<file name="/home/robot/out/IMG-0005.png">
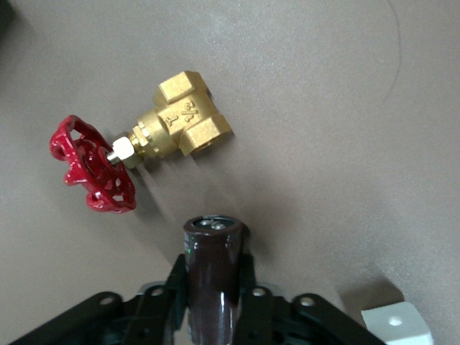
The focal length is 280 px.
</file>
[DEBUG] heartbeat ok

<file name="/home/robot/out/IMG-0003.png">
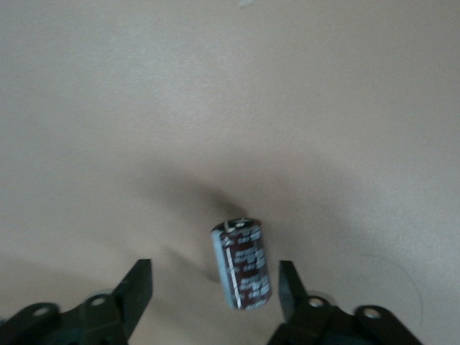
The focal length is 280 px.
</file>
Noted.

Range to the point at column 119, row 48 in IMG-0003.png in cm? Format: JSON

{"answer_cm": 17.1}

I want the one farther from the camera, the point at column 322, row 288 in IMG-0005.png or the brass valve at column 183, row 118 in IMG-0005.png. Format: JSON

{"answer": "point at column 322, row 288 in IMG-0005.png"}

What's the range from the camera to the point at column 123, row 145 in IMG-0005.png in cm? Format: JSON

{"answer_cm": 12.8}

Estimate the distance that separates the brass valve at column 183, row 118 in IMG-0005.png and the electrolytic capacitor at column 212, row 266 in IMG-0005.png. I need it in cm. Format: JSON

{"answer_cm": 6.9}

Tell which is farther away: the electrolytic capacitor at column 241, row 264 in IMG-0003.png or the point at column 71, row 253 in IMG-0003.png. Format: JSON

{"answer": "point at column 71, row 253 in IMG-0003.png"}

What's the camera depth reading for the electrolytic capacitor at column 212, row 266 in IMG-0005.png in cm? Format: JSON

{"answer_cm": 12.9}

